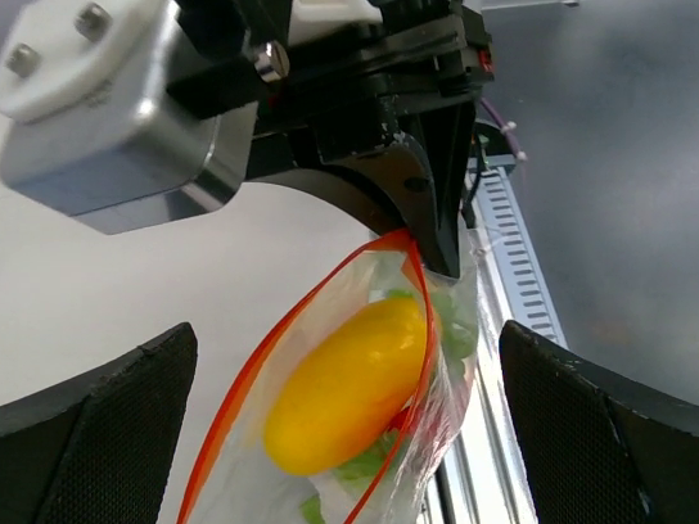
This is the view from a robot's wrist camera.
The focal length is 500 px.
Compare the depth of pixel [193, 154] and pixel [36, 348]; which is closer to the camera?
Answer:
pixel [193, 154]
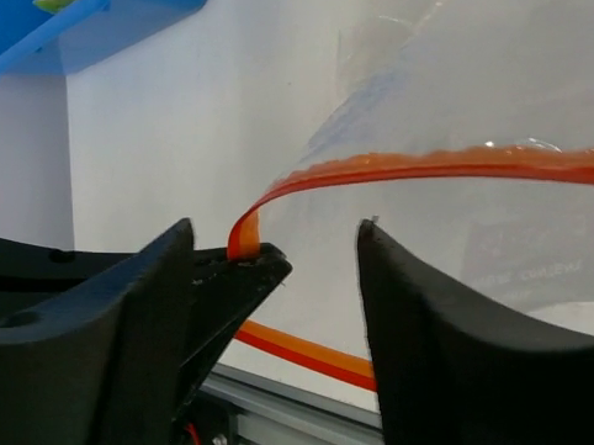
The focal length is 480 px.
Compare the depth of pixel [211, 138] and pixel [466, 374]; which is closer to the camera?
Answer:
pixel [466, 374]
